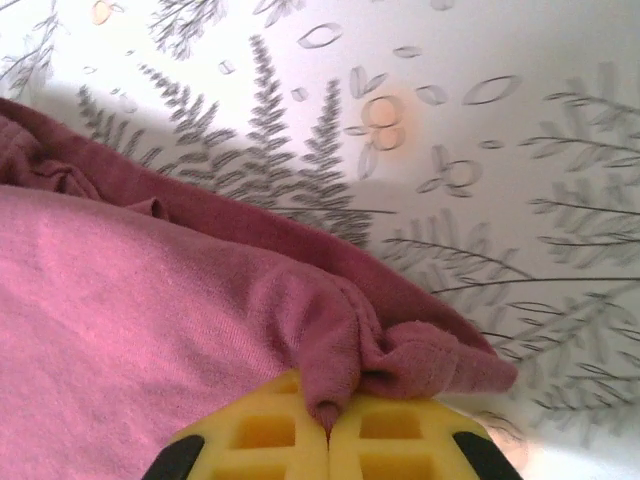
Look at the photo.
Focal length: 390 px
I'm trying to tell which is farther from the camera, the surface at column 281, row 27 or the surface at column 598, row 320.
surface at column 281, row 27
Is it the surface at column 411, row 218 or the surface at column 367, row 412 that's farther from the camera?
surface at column 411, row 218
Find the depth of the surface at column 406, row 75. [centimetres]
9.2
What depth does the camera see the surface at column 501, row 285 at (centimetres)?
8.7
